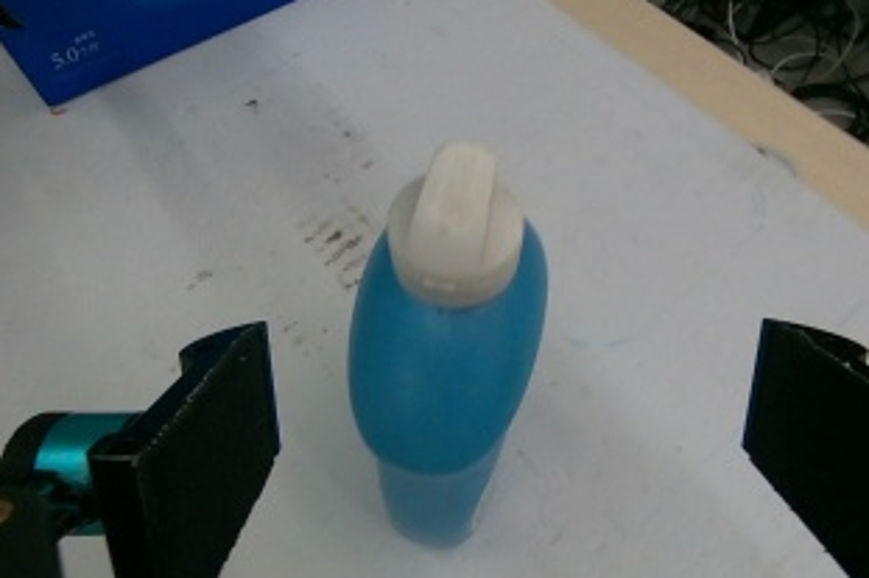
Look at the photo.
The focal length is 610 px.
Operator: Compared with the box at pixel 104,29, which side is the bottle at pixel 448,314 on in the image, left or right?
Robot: right
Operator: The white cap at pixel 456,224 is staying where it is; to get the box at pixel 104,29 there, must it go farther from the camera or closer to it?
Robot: closer
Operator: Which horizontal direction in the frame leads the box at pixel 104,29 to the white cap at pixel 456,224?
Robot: right
